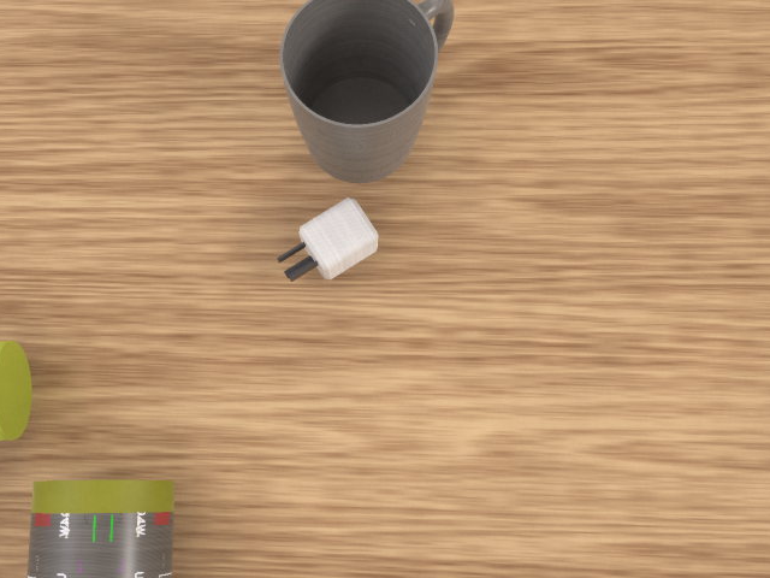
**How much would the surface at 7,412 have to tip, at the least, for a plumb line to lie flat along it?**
0°

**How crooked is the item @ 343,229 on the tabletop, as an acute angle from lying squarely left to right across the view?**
33°

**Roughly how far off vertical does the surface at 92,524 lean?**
82°

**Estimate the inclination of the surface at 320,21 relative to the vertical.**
2°

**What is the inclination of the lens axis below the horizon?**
77°

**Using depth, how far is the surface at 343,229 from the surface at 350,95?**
9 cm

